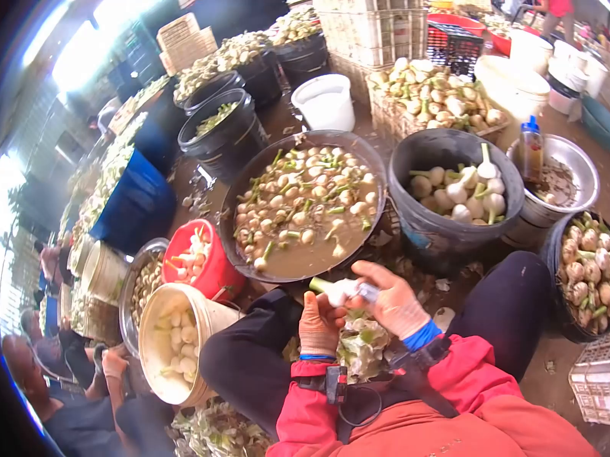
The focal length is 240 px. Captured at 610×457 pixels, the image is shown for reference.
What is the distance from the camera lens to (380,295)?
0.349m

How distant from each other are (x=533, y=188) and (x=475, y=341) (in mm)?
599

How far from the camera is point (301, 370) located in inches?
13.86

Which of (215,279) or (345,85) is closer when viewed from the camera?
(215,279)

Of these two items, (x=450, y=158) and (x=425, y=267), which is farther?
(x=425, y=267)

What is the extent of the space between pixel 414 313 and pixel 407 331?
1.38 inches

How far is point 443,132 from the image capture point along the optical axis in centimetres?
50.4

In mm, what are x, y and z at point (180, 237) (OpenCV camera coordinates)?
(-502, 31, 852)

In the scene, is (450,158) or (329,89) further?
(329,89)

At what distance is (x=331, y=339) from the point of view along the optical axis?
15.89 inches

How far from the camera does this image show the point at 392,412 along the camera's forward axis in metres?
0.274

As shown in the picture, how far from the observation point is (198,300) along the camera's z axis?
492 mm

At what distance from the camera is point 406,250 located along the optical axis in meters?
0.735

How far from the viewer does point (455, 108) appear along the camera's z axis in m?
0.550

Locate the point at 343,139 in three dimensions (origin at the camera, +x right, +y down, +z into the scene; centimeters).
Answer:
(13.8, -34.3, 85.9)

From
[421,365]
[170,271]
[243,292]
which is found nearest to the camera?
[421,365]

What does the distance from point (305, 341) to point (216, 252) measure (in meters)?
0.467

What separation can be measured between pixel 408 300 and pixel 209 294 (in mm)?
611

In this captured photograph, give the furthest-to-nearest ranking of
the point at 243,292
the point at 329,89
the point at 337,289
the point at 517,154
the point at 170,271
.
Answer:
the point at 329,89 > the point at 243,292 > the point at 170,271 > the point at 517,154 > the point at 337,289

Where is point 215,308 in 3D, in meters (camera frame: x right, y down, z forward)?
(-0.230, 0.196, 0.541)

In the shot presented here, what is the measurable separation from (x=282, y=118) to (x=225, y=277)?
3.565ft

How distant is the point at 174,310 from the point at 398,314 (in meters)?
0.619

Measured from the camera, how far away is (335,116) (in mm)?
1008
